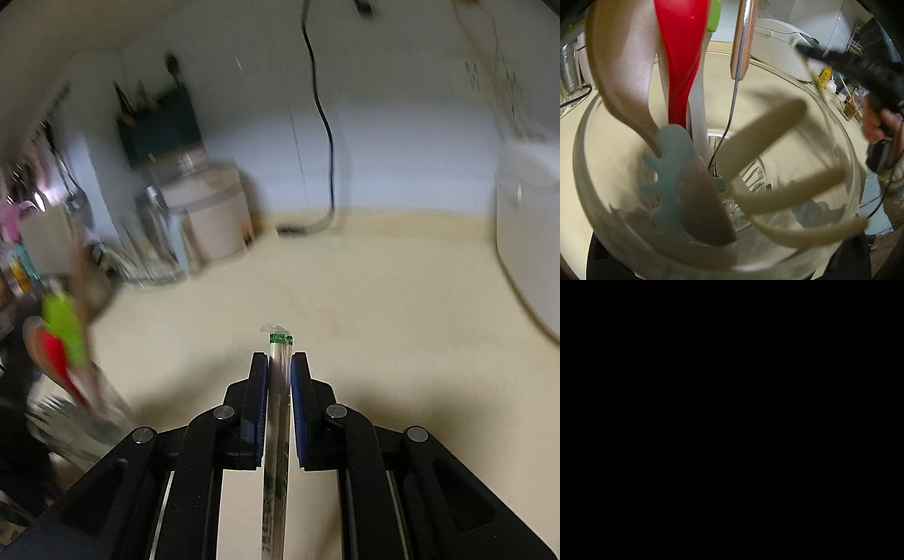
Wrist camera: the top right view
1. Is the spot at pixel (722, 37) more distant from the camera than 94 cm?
no
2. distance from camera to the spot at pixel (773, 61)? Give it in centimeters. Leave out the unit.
39
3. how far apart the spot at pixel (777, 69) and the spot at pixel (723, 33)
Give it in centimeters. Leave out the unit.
29
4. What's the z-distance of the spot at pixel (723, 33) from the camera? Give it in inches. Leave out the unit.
16
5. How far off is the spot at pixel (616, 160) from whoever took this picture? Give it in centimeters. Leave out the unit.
11
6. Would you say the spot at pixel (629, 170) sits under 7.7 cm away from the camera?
no
